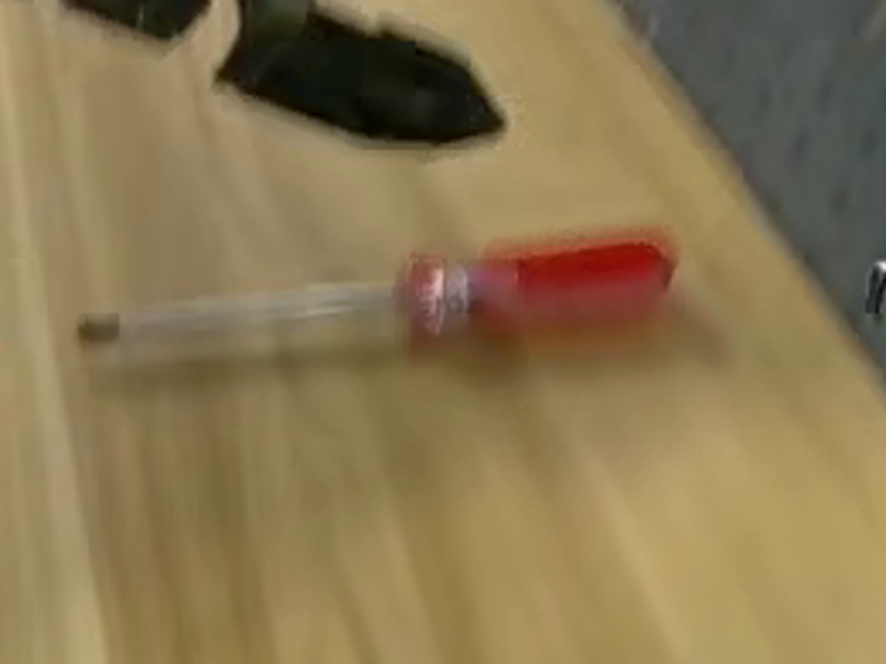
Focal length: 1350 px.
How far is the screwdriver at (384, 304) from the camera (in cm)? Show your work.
Physical span: about 17.4 cm
Edges: (80, 338), (672, 273)
Apparent span = sqrt((672 - 80)^2 + (338 - 273)^2) = 596 px
Distance from the camera = focal length * physical span / apparent span = 1350 * 17.4 / 596 = 39.4 cm
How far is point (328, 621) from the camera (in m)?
0.323
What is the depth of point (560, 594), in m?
0.331
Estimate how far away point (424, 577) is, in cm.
33.3
